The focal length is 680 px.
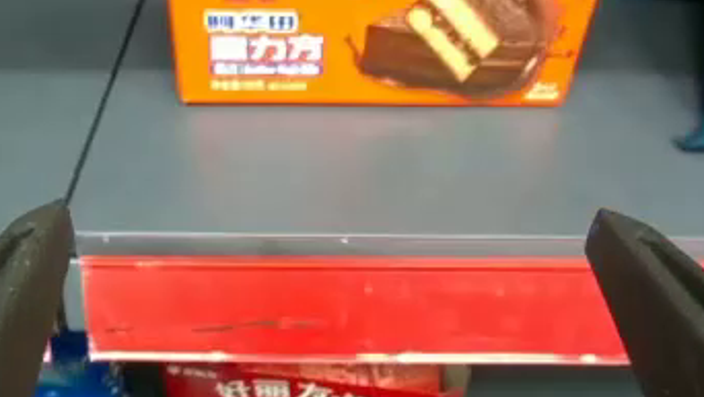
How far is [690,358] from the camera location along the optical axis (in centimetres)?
9.5

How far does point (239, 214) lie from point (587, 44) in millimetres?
220

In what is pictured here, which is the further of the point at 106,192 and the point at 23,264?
the point at 106,192

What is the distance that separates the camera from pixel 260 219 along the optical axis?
0.809 ft

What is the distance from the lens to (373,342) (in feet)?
0.83

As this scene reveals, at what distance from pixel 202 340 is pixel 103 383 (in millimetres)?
303

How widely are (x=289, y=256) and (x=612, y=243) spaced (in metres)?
0.14

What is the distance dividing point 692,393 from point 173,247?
0.598 feet

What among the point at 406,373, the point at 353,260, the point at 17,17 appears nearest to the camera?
the point at 353,260

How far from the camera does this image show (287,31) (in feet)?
0.94

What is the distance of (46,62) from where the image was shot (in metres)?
0.33

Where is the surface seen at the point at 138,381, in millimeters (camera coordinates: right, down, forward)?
(-209, 180, 628)

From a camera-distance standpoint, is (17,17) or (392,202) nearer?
(392,202)

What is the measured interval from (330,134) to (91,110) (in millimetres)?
110

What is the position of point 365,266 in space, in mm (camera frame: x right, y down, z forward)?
(4, 25, 240)

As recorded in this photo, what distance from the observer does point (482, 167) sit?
279 mm

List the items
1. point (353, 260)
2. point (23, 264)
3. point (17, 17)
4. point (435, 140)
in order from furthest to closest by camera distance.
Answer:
point (17, 17)
point (435, 140)
point (353, 260)
point (23, 264)

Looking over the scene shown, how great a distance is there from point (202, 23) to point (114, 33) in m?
0.10

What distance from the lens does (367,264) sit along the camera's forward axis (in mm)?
240

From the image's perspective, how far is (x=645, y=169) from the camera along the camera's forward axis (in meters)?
0.28

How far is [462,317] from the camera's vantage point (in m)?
0.25

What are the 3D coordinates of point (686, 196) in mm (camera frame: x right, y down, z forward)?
(129, 0, 272)

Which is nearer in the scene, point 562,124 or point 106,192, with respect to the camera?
point 106,192
